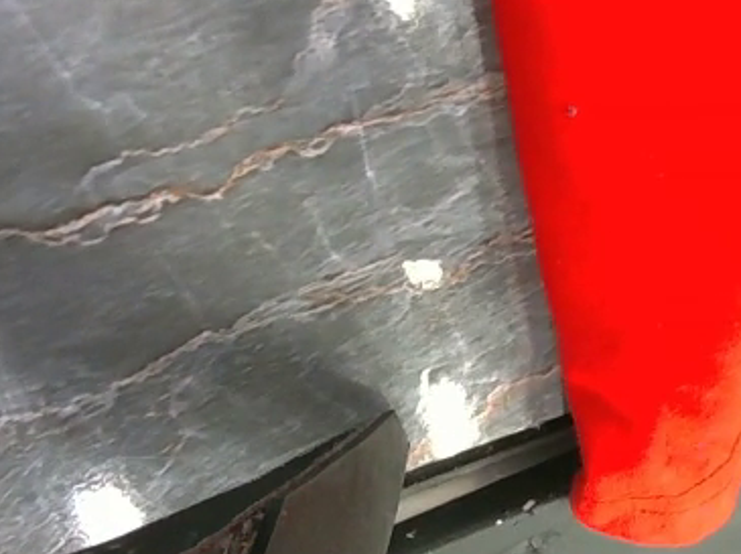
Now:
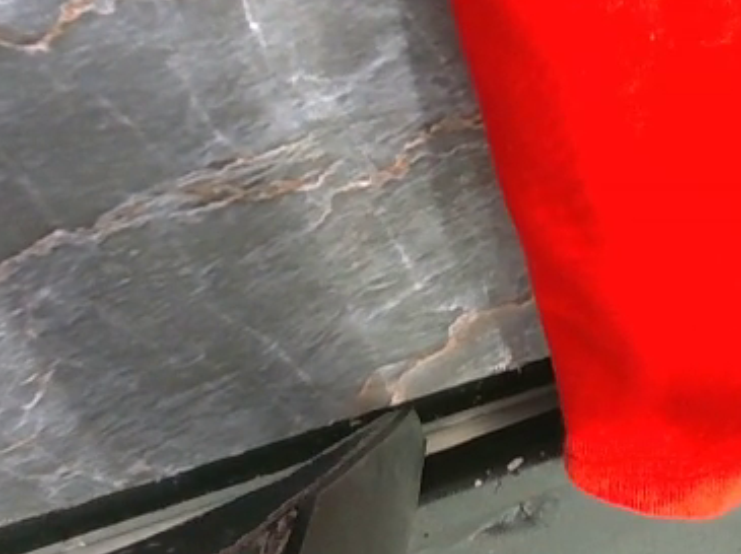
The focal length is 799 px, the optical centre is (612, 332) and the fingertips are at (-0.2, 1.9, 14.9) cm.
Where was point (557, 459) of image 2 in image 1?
[562, 500]
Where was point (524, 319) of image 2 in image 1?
[546, 387]
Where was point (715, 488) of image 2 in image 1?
[695, 519]
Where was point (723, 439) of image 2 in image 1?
[701, 479]
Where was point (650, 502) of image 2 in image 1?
[643, 533]
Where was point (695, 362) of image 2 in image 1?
[680, 419]
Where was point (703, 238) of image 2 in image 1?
[690, 322]
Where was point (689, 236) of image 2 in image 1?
[680, 321]
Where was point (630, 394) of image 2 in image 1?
[630, 444]
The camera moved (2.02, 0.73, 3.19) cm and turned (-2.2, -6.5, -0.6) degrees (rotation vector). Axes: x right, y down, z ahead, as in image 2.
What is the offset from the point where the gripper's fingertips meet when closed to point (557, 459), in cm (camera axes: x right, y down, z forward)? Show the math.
Match in image 1: (562, 500)
Lens distortion: small
Corrected for the turn = (562, 500) rotated by (2.2, 6.5, 0.6) degrees = (651, 468)
Parallax in x = 651 - 557 = 94 px
Pixels from centre = 651 - 612 = 39 px
Depth = (focal length · move right - pixels from centre · move ahead) / parallax = (799 · 2.02 - 39 · 3.19) / 94 = (1613.98 - 124.41) / 94 = 1489.57 / 94 = 15.8 cm
Right of the camera = (x - centre x) · depth / focal length = (557 - 612) · 15.8 / 799 = -1.1 cm
Down from the camera = (y - centre y) · depth / focal length = (459 - 332) · 15.8 / 799 = 2.5 cm
From the fingertips = (right, down, depth) - fingertips = (-1.1, 2.5, 15.8) - (-0.2, 1.9, 14.9) = (-0.9, 0.6, 0.9) cm
Is that point where the fingertips would close? maybe
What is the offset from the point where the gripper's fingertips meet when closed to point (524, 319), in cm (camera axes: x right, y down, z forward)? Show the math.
Match in image 1: (546, 387)
Lens distortion: small
Corrected for the turn = (546, 387) rotated by (2.2, 6.5, 0.6) degrees = (636, 356)
Parallax in x = 636 - 524 = 112 px
Pixels from centre = 636 - 612 = 24 px
Depth = (focal length · move right - pixels from centre · move ahead) / parallax = (799 · 2.02 - 24 · 3.19) / 112 = (1613.98 - 76.56) / 112 = 1537.42 / 112 = 13.7 cm
Right of the camera = (x - centre x) · depth / focal length = (524 - 612) · 13.7 / 799 = -1.5 cm
Down from the camera = (y - centre y) · depth / focal length = (319 - 332) · 13.7 / 799 = -0.2 cm
From the fingertips = (right, down, depth) - fingertips = (-1.5, -0.2, 13.7) - (-0.2, 1.9, 14.9) = (-1.3, -2.1, -1.2) cm
Is that point where the fingertips would close? no
